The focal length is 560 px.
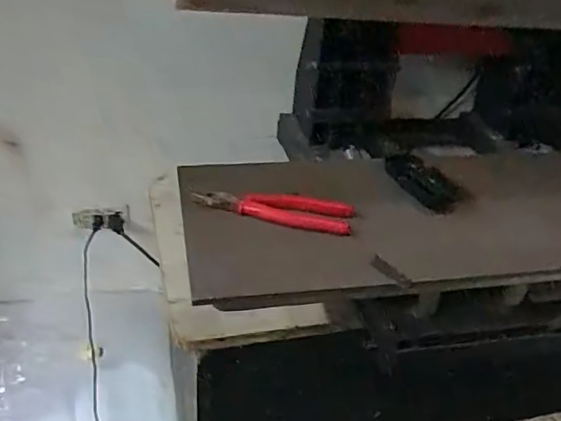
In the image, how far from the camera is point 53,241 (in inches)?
46.67

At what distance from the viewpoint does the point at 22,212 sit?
1.170m

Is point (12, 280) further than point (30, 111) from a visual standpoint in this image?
Yes

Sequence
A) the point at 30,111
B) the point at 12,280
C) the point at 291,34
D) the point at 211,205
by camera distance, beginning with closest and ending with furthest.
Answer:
the point at 211,205, the point at 291,34, the point at 30,111, the point at 12,280

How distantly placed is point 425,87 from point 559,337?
0.577 meters

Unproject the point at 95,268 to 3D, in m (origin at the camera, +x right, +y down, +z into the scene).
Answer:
(-0.413, 0.129, 1.244)

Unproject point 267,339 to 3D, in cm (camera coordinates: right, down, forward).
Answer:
(-1.5, 15.4, 66.7)

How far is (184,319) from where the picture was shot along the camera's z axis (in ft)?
2.181

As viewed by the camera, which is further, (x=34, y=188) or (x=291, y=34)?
(x=34, y=188)

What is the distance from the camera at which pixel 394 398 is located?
69.1cm

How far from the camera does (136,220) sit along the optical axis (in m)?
1.188

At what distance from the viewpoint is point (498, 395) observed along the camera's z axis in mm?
665

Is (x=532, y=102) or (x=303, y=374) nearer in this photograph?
(x=303, y=374)

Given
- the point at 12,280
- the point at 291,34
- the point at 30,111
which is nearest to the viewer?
the point at 291,34

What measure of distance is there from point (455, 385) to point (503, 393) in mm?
55

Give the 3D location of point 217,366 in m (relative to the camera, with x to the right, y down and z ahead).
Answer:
(-0.076, 0.189, 0.676)

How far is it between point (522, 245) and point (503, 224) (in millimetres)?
33

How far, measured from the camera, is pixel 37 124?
1065 mm

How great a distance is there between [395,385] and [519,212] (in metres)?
0.256

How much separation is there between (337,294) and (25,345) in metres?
0.724

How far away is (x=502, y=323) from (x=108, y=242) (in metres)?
0.855

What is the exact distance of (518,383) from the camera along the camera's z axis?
656mm

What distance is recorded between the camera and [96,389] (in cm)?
105.8
